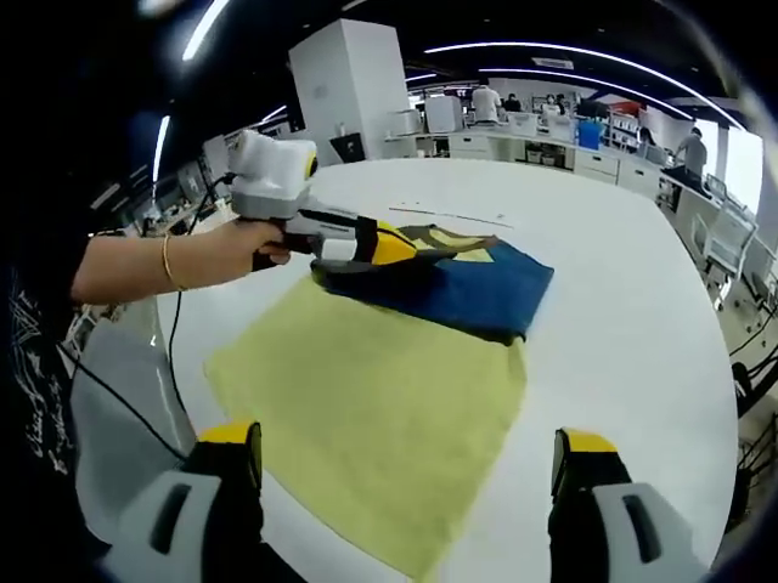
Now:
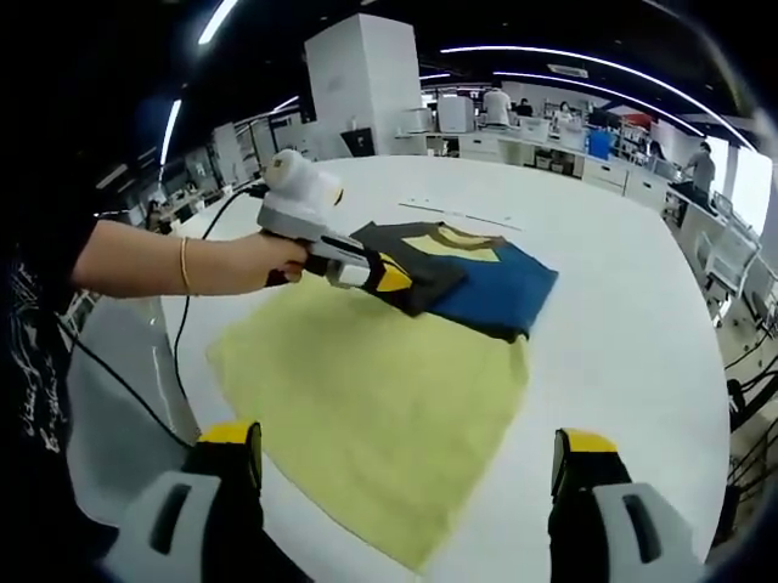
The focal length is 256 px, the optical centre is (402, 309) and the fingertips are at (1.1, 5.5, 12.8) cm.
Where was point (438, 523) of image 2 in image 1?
[439, 534]
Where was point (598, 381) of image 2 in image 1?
[599, 379]
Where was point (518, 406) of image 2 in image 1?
[517, 409]
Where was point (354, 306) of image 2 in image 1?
[350, 316]
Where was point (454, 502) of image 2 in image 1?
[455, 512]
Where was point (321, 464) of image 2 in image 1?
[319, 477]
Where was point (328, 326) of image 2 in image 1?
[324, 336]
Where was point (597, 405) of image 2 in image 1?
[598, 402]
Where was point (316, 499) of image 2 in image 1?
[316, 511]
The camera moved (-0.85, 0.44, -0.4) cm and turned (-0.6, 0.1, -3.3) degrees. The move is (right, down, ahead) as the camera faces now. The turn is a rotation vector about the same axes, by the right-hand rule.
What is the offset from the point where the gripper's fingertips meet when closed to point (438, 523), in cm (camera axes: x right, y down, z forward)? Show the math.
Same point in image 1: (439, 534)
Lens distortion: too large to triangulate
Depth ≈ 13.6 cm
Right of the camera ≈ 2.6 cm
Down from the camera ≈ 15.7 cm
From the fingertips = (right, down, depth) − fingertips = (2.6, 15.7, 13.6) − (1.1, 5.5, 12.8) = (1.5, 10.2, 0.8) cm
Would the fingertips close on that exact spot? no
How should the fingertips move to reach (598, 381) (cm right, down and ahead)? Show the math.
Same point in image 1: (599, 379)
Lens distortion: too large to triangulate
Depth ≈ 19.6 cm
Right of the camera ≈ 20.0 cm
Down from the camera ≈ 7.4 cm
From the fingertips = (right, down, depth) − fingertips = (20.0, 7.4, 19.6) − (1.1, 5.5, 12.8) = (18.9, 1.9, 6.8) cm
Would the fingertips close on that exact spot? no
